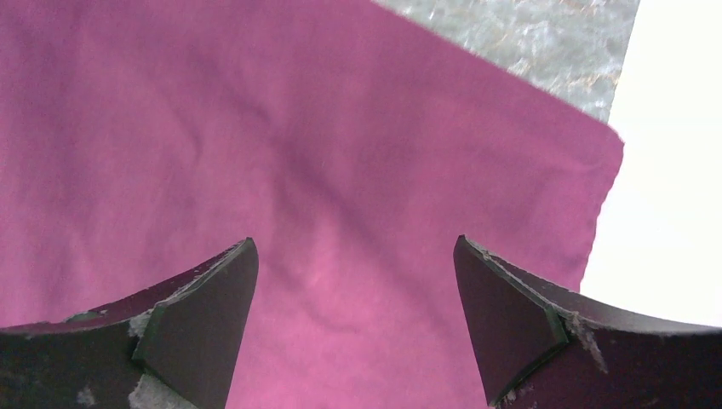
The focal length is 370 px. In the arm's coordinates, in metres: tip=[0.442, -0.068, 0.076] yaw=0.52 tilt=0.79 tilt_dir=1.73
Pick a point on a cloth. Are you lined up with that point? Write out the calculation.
Cloth: pixel (292, 123)
Where the gripper would land if lowered vertically: (319, 218)
Offset right in the image ≈ -0.014 m
Offset up in the image ≈ 0.053 m
Image right, in the arm's axes = (cos(yaw), sin(yaw)) = (cos(0.52), sin(0.52)) = (0.868, 0.497)
Image up, in the arm's axes = (-sin(yaw), cos(yaw)) = (-0.497, 0.868)
Move = offset right × image right + offset up × image up = -0.014 × (0.868, 0.497) + 0.053 × (-0.497, 0.868) = (-0.038, 0.039) m
Goal = tip + move = (0.442, -0.068) + (-0.038, 0.039) = (0.404, -0.029) m
Length of the move = √((-0.038)² + 0.039²) = 0.054 m
Lined up (within 0.02 m)? 0.054 ≥ 0.02, so no
